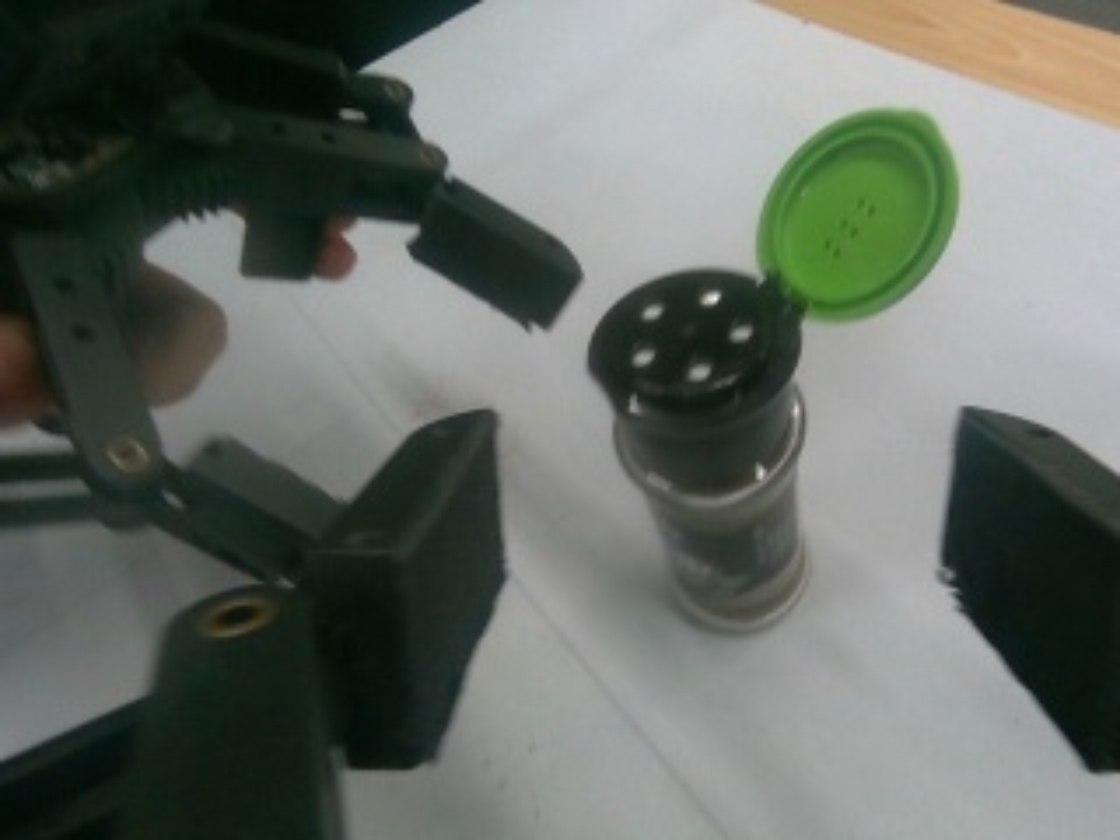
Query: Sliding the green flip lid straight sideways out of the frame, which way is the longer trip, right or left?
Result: left
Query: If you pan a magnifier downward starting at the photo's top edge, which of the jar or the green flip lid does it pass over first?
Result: the green flip lid
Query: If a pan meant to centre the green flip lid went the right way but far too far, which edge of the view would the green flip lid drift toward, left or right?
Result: left
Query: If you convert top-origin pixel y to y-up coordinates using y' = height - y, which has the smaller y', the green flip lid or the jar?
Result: the jar
